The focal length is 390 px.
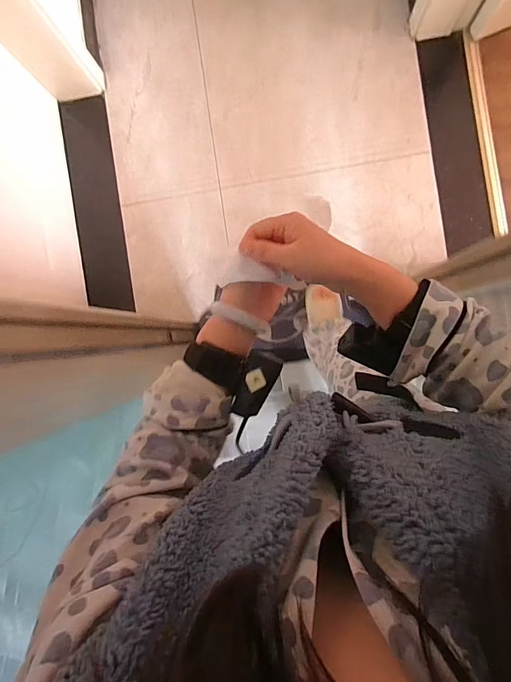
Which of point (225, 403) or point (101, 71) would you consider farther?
point (101, 71)

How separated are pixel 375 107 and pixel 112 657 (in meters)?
1.51

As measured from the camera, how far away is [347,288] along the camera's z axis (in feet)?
1.22

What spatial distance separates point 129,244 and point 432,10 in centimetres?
120.5

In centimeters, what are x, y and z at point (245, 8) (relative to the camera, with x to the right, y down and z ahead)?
(-3.5, -116.4, 135.8)

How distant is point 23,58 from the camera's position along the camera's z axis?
114.0cm

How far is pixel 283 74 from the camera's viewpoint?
1.34 meters

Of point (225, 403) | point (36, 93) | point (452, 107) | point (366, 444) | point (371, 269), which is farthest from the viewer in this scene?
point (452, 107)

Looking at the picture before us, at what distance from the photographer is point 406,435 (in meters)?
0.29

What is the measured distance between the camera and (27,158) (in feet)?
3.79

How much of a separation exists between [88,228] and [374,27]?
119.6 cm

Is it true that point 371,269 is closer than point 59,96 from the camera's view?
Yes

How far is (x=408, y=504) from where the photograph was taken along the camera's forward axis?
0.22m

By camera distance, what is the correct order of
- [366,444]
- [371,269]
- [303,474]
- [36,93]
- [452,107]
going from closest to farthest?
[303,474]
[366,444]
[371,269]
[36,93]
[452,107]

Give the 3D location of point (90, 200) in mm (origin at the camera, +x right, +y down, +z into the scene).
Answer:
(-584, -498, 1386)

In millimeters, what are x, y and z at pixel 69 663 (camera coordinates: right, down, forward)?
(-96, 167, 206)

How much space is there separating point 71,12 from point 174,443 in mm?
1464

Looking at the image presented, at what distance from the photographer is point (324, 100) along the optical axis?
1.32 m

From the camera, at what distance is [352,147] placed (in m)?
1.29

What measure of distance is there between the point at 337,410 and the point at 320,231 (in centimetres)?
16.2

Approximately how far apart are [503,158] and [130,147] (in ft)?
4.18

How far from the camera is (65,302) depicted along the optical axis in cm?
125.3

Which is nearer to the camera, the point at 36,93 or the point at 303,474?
the point at 303,474
